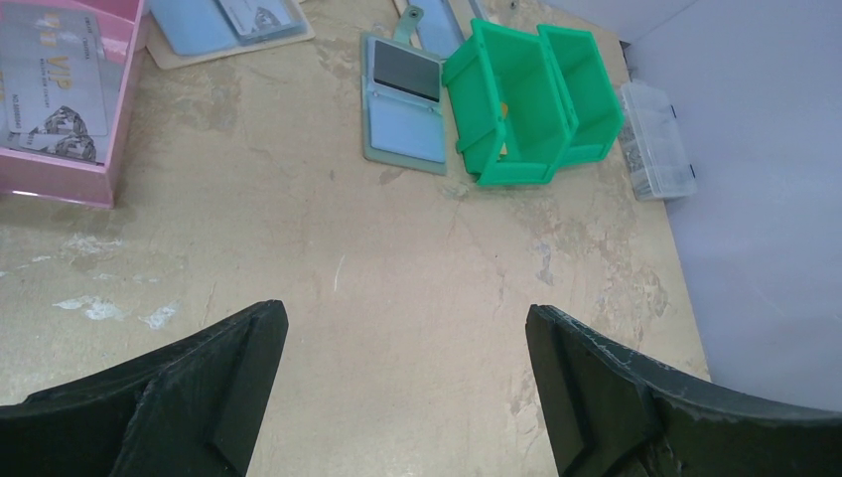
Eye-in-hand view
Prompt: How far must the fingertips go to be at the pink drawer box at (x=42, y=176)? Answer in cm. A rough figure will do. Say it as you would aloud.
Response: twenty-seven centimetres

